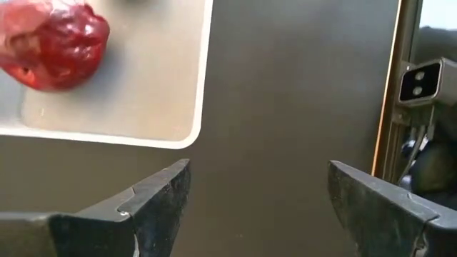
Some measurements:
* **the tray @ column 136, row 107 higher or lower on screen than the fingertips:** Higher.
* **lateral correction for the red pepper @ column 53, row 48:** Left.
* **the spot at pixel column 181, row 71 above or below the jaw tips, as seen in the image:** Above.
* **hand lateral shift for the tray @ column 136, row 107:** Left by 4.2 in.
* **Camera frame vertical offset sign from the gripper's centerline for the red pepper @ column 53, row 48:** Up.
